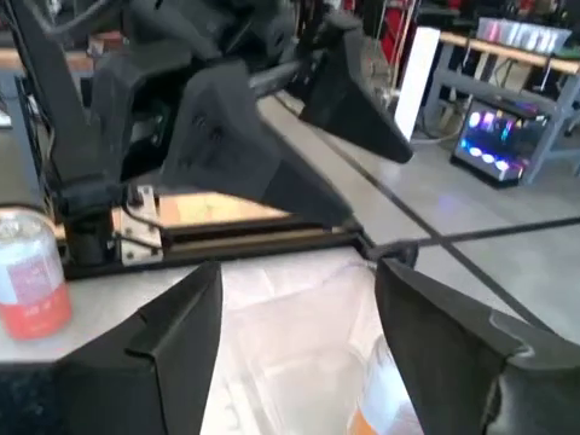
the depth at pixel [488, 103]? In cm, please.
282.1
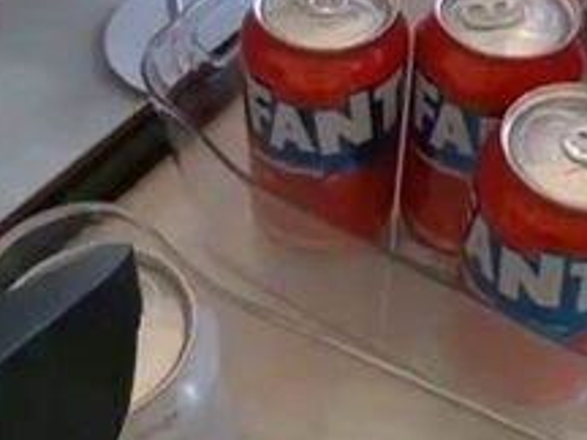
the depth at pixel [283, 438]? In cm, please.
35.6
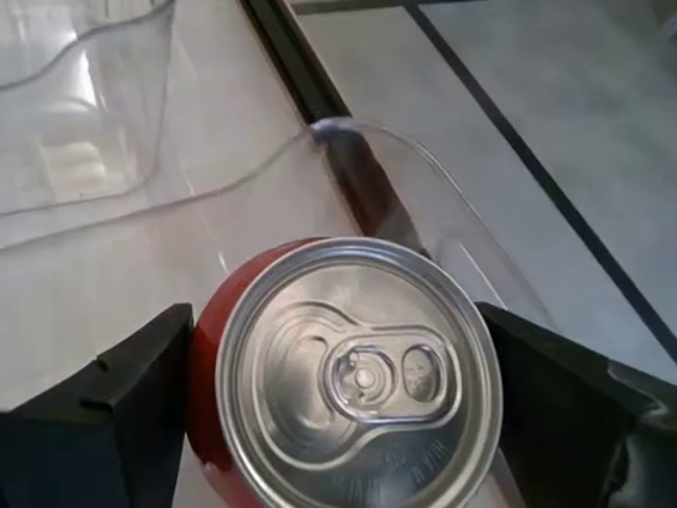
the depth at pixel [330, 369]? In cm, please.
9.4
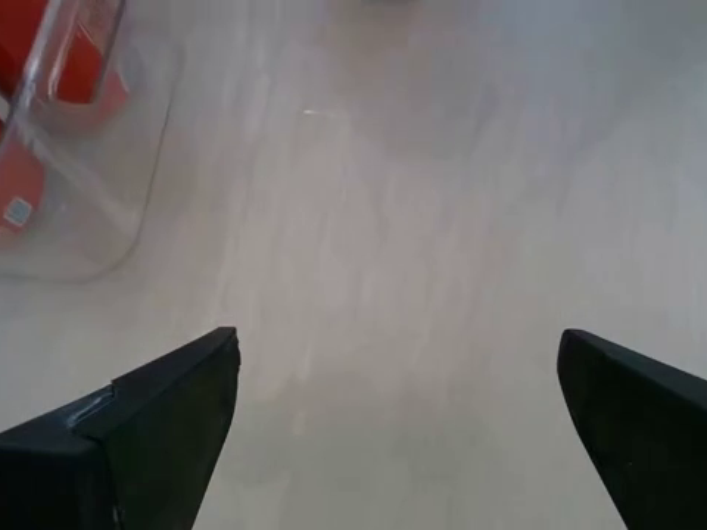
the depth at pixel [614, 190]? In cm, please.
24.2
